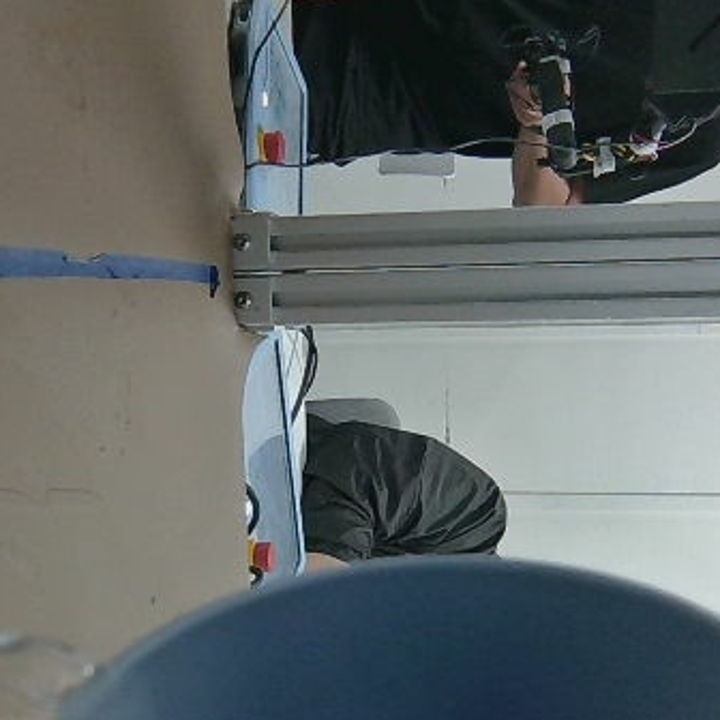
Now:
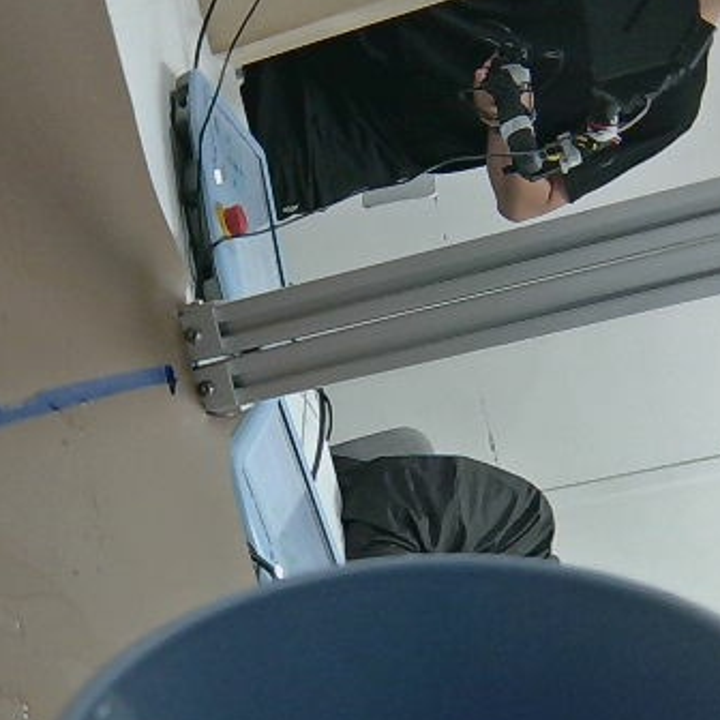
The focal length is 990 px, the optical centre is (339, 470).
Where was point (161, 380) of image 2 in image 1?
[205, 279]
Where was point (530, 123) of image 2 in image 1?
[571, 119]
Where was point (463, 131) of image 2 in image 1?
[497, 117]
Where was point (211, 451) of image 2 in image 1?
[234, 365]
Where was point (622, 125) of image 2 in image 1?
[663, 143]
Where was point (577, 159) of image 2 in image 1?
[611, 166]
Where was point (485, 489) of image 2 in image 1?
[448, 475]
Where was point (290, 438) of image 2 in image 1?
[278, 379]
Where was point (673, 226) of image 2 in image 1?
out of view
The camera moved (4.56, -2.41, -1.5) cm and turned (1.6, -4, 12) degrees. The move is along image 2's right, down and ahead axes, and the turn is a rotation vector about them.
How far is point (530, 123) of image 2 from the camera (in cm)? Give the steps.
In image 1: (571, 119)
Lens distortion: small
Without the rotation = (571, 119) rotated by (-1.6, 4, -12) degrees = (566, 96)
Parallax in x = 566 - 530 = 36 px
Pixels from centre = 566 - 339 = 227 px
Depth = (focal length · move right - pixels from centre · move ahead) / parallax = (990 · 4.56 - 227 · (-1.5)) / 36 = (4514.4 - (-340.5)) / 36 = 4854.9 / 36 = 134.9 cm
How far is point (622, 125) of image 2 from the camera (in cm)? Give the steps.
In image 1: (663, 143)
Lens distortion: small
Without the rotation = (663, 143) rotated by (-1.6, 4, -12) degrees = (663, 98)
Parallax in x = 663 - 622 = 41 px
Pixels from centre = 663 - 339 = 324 px
Depth = (focal length · move right - pixels from centre · move ahead) / parallax = (990 · 4.56 - 324 · (-1.5)) / 41 = (4514.4 - (-486)) / 41 = 5000.4 / 41 = 122.0 cm
